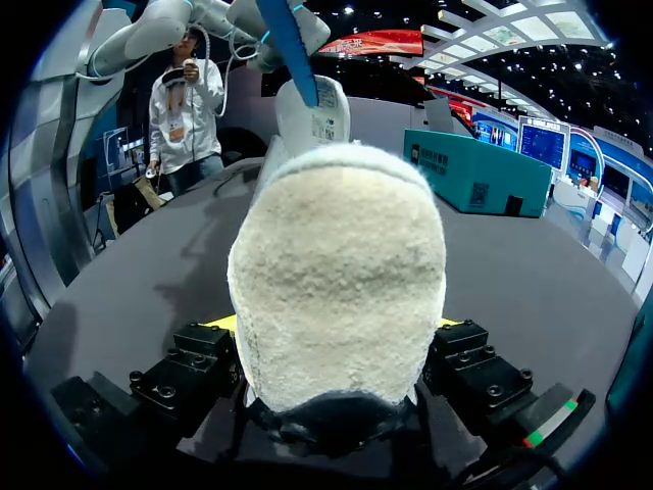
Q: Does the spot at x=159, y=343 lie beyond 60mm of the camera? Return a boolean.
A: true
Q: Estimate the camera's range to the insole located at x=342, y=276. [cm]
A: 5.2cm
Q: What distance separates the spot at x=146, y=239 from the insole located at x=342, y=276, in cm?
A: 34.6cm
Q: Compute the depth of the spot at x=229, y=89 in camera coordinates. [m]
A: 2.017m
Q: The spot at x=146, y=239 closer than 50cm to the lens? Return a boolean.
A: true
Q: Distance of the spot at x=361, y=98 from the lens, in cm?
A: 215.5cm
